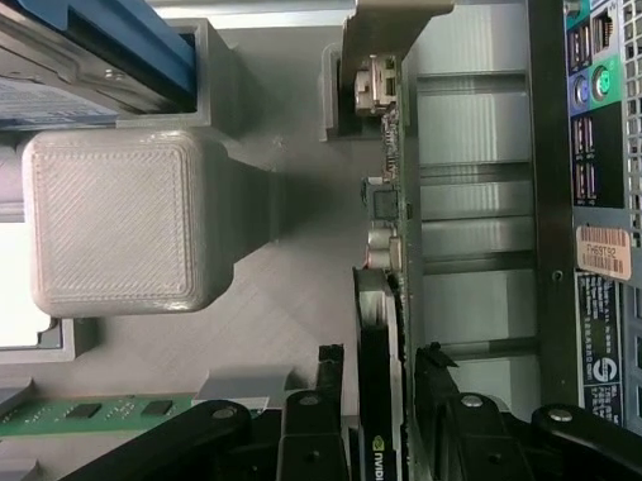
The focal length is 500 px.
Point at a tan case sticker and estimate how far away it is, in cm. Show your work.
Location: (603, 247)
Opposite edges: (604, 228), (604, 275)
Apparent span = 275 − 228 = 47 px
True span ≈ 1.7 cm
Depth = focal length × true span / apparent span = 500 × 1.7 / 47 = 18.1 cm
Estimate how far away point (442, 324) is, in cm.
22.5
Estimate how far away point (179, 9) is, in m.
0.22
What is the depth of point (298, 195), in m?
0.21
